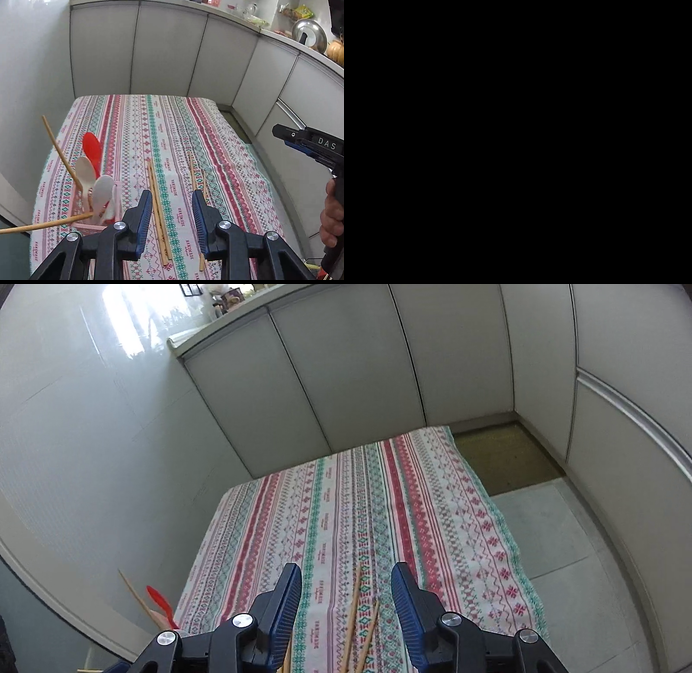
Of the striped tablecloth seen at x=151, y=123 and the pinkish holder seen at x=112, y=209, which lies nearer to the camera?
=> the pinkish holder
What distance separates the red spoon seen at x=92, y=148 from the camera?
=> 19 centimetres
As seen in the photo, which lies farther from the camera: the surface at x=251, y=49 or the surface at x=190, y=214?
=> the surface at x=251, y=49
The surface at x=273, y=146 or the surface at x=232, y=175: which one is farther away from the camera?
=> the surface at x=273, y=146
